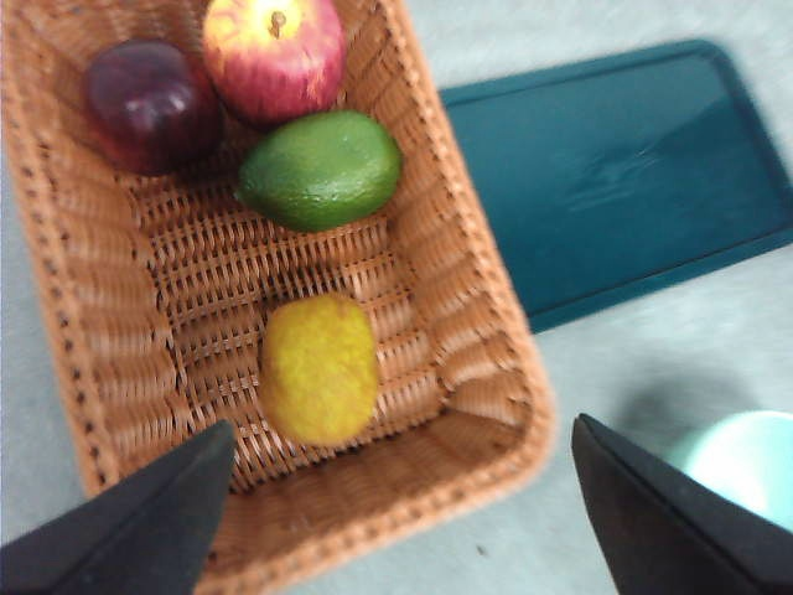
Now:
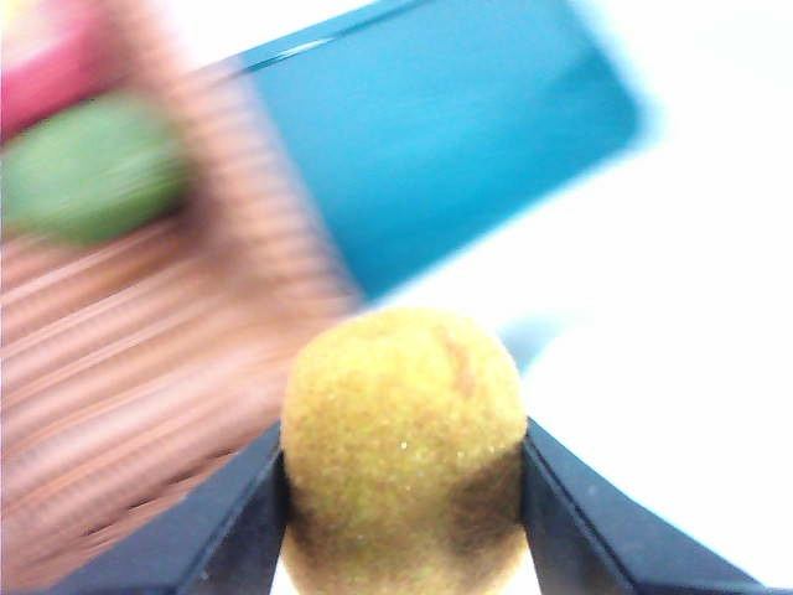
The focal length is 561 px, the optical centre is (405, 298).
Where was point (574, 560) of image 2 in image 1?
on the gripper
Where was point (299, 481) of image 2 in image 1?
moved
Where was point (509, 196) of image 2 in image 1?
[670, 262]
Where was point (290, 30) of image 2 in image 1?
[501, 74]
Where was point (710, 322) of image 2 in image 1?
out of view
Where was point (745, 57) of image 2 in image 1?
out of view
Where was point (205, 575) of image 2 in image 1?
on the gripper
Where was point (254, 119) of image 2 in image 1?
[457, 146]
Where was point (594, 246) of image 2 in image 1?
[740, 326]
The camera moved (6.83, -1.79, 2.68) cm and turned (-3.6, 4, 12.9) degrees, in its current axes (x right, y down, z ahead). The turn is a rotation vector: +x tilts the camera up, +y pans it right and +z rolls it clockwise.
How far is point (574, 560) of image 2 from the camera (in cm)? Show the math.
Match in image 1: it moves with the camera, so can't triangulate
Depth ~ 8.4 cm
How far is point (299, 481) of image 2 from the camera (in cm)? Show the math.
Match in image 1: it moved, so can't triangulate
Depth ~ 9.7 cm
